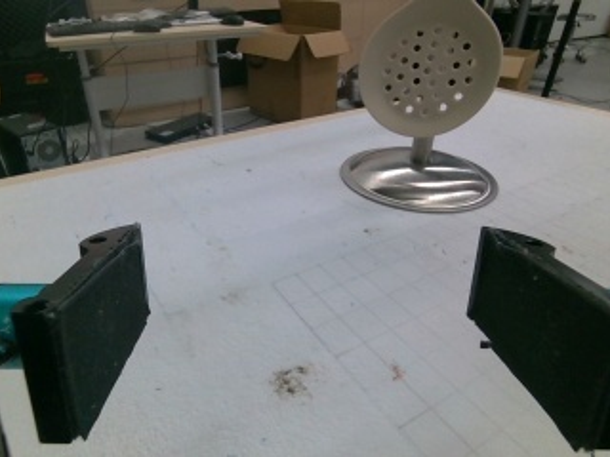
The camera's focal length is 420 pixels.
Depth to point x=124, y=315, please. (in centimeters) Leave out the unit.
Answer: 8
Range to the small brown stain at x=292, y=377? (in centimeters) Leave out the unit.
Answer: 21
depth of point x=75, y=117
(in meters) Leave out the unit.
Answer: 2.35
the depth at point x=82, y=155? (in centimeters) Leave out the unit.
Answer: 203
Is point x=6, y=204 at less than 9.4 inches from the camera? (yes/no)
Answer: No
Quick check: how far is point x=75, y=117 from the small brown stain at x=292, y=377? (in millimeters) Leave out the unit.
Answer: 2639
